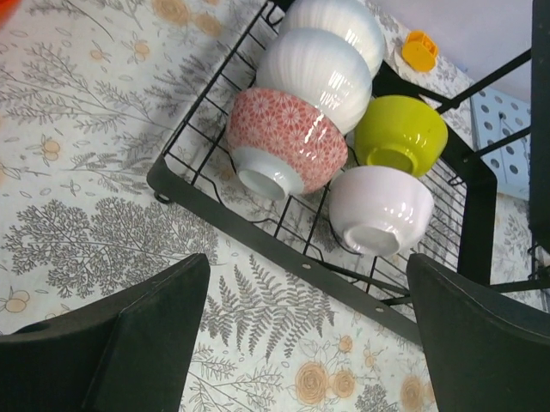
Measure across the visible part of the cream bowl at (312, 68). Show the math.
Actual span ≈ 10.5 cm
Opposite edges: (270, 45), (369, 101)
Apparent span = √((369 − 270)² + (101 − 45)²) = 114 px
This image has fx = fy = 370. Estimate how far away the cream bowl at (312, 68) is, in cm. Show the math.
Depth = focal length × actual span ÷ apparent span = 370 × 10.5 ÷ 114 = 34.1 cm
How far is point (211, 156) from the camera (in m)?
0.367
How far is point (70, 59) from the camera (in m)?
0.313
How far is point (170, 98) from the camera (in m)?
0.357
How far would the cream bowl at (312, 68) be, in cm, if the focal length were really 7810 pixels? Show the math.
Depth = focal length × actual span ÷ apparent span = 7810 × 10.5 ÷ 114 = 719.3 cm
